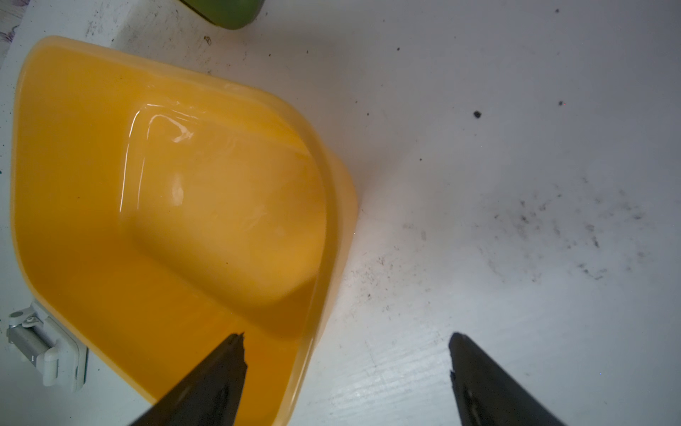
gripper approach offset of the box @ (110, 221) ... 12.5 cm
L/R of the box @ (110, 221) w.r.t. gripper ... Left
